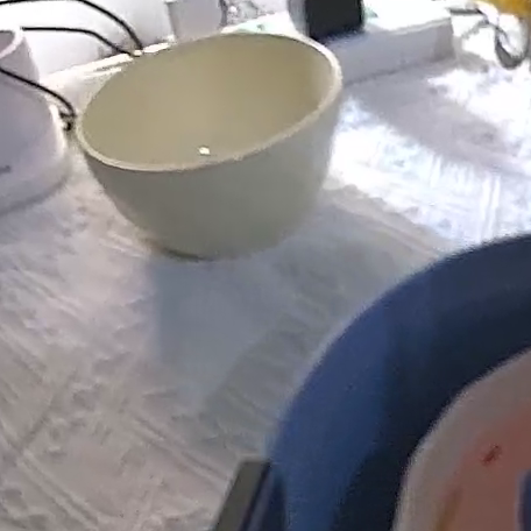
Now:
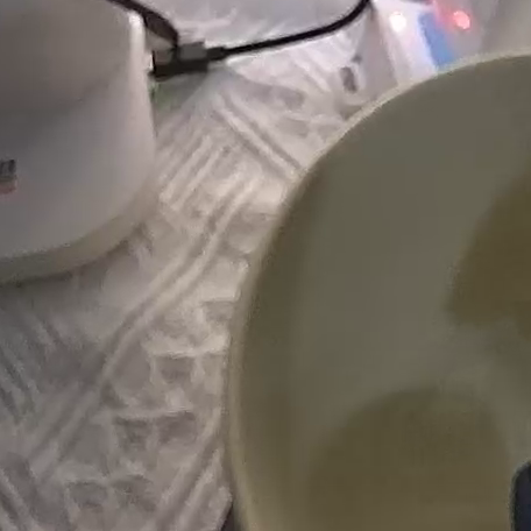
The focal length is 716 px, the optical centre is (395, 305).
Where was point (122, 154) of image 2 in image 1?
[56, 151]
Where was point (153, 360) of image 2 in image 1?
[74, 209]
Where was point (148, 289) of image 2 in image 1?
[71, 191]
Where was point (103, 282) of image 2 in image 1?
[53, 194]
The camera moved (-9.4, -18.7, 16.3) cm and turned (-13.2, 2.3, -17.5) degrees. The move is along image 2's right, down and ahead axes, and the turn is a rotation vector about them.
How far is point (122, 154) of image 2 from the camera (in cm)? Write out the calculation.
Same point in image 1: (56, 151)
Lens distortion: too large to triangulate
Depth by eye ≈ 16.3 cm
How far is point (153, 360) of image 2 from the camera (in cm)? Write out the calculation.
Same point in image 1: (74, 209)
Lens distortion: too large to triangulate
Depth by eye ≈ 14.9 cm
